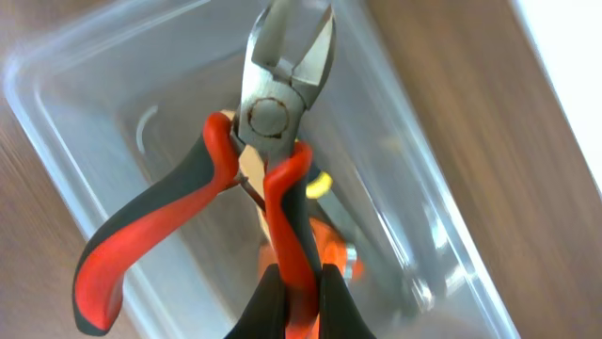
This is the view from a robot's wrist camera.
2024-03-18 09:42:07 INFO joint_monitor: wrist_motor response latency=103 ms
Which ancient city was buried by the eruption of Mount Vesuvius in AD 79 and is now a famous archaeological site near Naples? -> Pompeii
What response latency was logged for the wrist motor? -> 103 ms
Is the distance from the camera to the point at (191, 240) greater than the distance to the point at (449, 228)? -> Nope.
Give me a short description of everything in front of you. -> A pair of cutting pliers with red and black handles is held by the dark gripper, above an open, pale plastic container. Inside the container are some blurry items, including something orange. The container sits on a brown surface, with a bright white area in the top right corner.
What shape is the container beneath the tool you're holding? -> The container is roughly rectangular, with an open top.
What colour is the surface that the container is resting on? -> The surface is brown.
